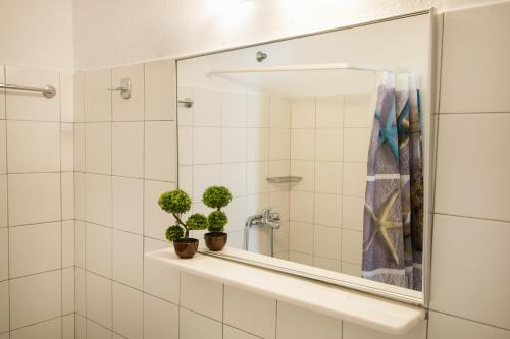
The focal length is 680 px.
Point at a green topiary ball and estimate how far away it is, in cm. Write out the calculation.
Location: (174, 202)
Opposite edges: (158, 201), (190, 203)
Size in the image = √((190 − 158)² + (203 − 201)²) = 32 px
Real size ≈ 7.1 cm
Distance = focal length × real size ÷ size in the image = 680 × 7.1 ÷ 32 = 150.9 cm
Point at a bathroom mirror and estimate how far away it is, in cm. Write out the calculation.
Location: (318, 152)
Opposite edges: (243, 48), (422, 300)
Size in the image = √((422 − 243)² + (300 − 48)²) = 309 px
Real size ≈ 64.5 cm
Distance = focal length × real size ÷ size in the image = 680 × 64.5 ÷ 309 = 141.9 cm
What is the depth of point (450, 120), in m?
1.208
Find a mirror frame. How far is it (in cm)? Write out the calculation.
Location: (427, 177)
Opposite edges: (360, 291), (368, 20)
Size in the image = √((368 − 360)² + (291 − 20)²) = 271 px
Real size ≈ 50.9 cm
Distance = focal length × real size ÷ size in the image = 680 × 50.9 ÷ 271 = 127.7 cm
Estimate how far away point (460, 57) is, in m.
1.192
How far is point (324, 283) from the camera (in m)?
1.380
